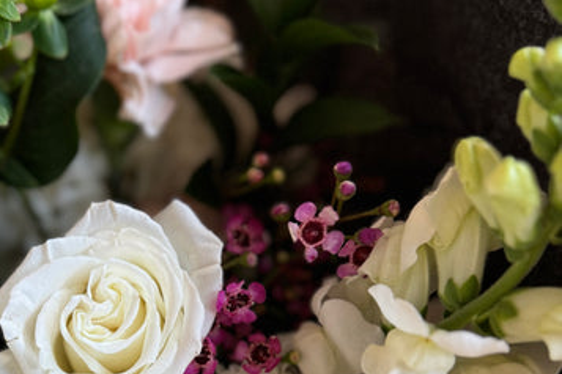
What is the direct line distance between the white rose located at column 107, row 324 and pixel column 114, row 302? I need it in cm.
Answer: approximately 0.6 centimetres
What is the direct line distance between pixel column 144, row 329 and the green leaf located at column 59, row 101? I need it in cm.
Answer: approximately 9.1 centimetres
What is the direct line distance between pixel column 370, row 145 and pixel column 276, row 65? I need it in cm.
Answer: approximately 5.9 centimetres
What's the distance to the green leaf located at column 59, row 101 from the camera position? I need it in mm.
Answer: approximately 432 millimetres
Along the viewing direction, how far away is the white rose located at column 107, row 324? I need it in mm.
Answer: approximately 379 millimetres
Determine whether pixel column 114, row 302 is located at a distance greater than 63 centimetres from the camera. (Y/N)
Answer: N
